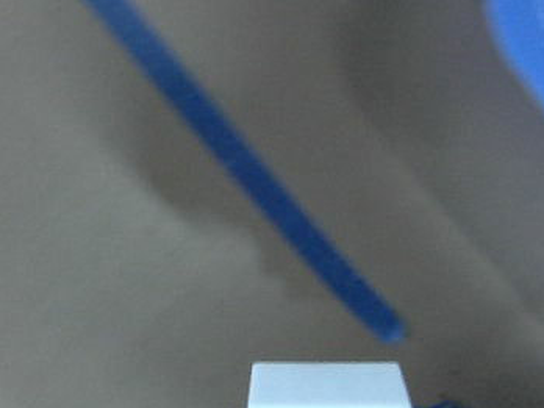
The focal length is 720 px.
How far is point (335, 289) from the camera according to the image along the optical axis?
235 millimetres

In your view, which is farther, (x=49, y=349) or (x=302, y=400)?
(x=49, y=349)

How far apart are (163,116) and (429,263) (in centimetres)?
9.7

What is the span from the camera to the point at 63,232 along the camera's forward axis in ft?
0.761

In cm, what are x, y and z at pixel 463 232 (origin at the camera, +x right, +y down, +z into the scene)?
(6.2, 0.9, 23.3)

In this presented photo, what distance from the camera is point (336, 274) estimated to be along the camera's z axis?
0.234 m

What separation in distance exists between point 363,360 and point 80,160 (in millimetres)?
112

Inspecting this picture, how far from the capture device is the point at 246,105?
0.222 meters

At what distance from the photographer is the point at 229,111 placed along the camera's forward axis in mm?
222

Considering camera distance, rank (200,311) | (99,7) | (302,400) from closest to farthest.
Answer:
1. (302,400)
2. (99,7)
3. (200,311)

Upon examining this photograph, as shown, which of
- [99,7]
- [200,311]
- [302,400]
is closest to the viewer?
[302,400]

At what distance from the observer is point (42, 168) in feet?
0.746

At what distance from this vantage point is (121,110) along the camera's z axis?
22.2 centimetres

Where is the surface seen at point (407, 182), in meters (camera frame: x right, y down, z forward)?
(0.043, -0.007, 0.229)

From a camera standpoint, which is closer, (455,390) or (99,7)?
(99,7)

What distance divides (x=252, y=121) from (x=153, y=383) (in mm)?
95

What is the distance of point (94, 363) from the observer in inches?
9.57

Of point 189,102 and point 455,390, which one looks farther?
point 455,390

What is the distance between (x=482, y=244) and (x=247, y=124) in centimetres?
8.5

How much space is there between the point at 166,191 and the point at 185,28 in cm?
5.1

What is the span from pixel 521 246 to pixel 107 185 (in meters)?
0.134

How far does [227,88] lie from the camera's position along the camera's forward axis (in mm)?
221

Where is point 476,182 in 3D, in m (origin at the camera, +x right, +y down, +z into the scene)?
(0.065, -0.007, 0.230)
